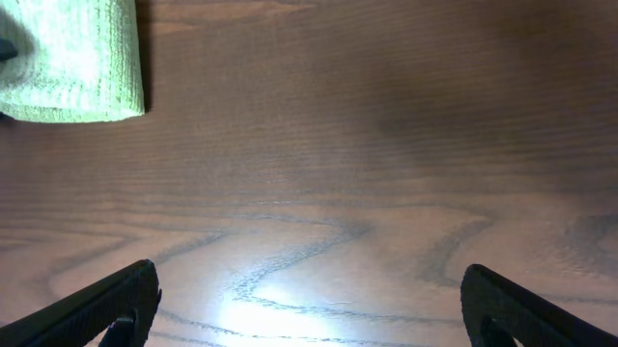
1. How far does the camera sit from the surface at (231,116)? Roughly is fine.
Depth: 26 centimeters.
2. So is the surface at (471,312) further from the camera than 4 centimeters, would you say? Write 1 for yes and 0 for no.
1
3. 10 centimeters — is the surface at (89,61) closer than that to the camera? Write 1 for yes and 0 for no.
0
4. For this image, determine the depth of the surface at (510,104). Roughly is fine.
Roughly 22 centimeters.
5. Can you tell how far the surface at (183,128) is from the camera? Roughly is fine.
27 centimeters.
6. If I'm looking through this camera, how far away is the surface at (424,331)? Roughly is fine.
I'd estimate 22 centimeters.
